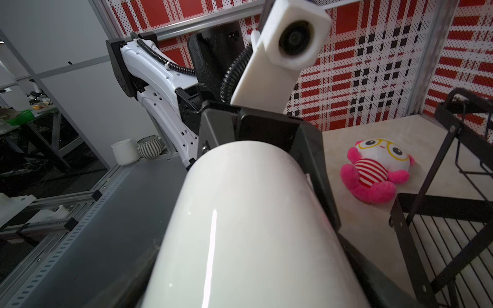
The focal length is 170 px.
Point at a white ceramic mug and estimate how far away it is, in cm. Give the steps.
Pixel: (125, 153)
Edges: (121, 141), (129, 163)
Span in the image = sqrt((129 - 121)^2 + (163 - 141)^2) = 23 px
Physical span: about 9.9 cm
Distance from the camera = focal length * physical span / span in the image = 170 * 9.9 / 23 = 73.2 cm
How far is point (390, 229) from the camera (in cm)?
36.4
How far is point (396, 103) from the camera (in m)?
0.701
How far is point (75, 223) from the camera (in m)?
0.565
